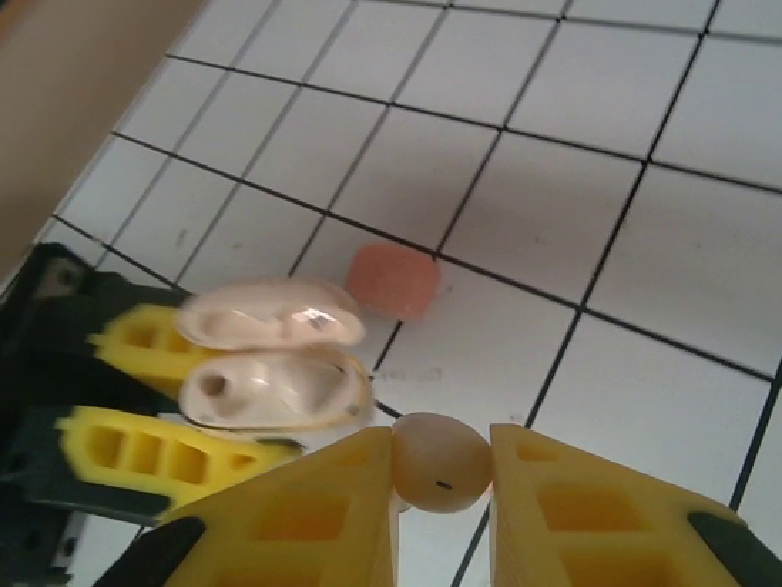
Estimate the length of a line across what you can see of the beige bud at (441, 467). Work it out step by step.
True span ≈ 1.4 cm
Edges: (440, 414), (443, 512)
Span in pixels = sqrt((443 - 440)^2 + (512 - 414)^2) = 98 px
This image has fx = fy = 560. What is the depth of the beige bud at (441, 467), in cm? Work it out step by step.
Depth = focal length * true span / span in pixels = 560 * 1.4 / 98 = 8.0 cm
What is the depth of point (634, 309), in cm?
30.5
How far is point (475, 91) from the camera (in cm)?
41.2
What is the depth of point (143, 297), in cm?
18.0
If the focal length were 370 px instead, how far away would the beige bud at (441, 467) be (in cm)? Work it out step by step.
Depth = focal length * true span / span in pixels = 370 * 1.4 / 98 = 5.3 cm
